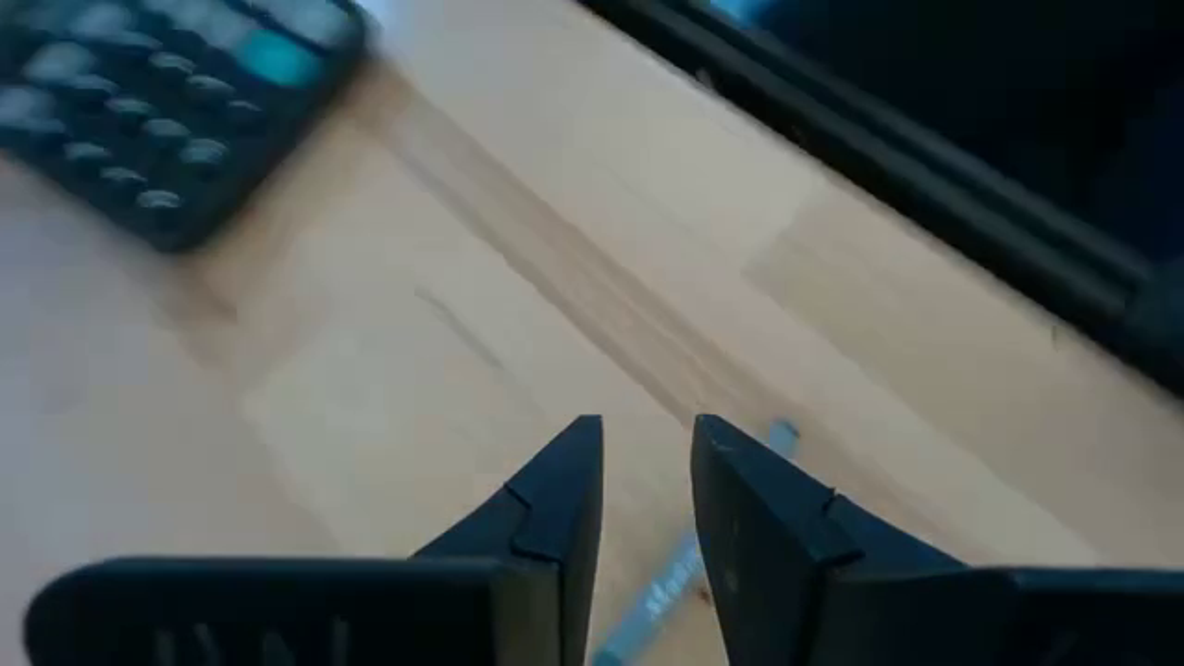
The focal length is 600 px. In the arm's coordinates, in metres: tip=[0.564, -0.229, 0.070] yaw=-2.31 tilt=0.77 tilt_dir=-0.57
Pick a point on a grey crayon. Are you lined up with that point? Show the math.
Grey crayon: at (676, 578)
Spot straight below the gripper: (671, 500)
Offset right in the image ≈ 0.000 m
Offset up in the image ≈ -0.021 m
Image right, in the arm's axes = (cos(yaw), sin(yaw)) = (cos(-2.31), sin(-2.31)) = (-0.674, -0.739)
Image up, in the arm's axes = (-sin(yaw), cos(yaw)) = (0.739, -0.674)
Move = offset right × image right + offset up × image up = 0.000 × (-0.674, -0.739) + (-0.021) × (0.739, -0.674) = (-0.016, 0.014) m
Goal = tip + move = (0.564, -0.229) + (-0.016, 0.014) = (0.548, -0.215) m
Distance to move = √((-0.016)² + 0.014²) = 0.021 m
Lined up (within 0.02 m)? 0.021 ≥ 0.02, so no
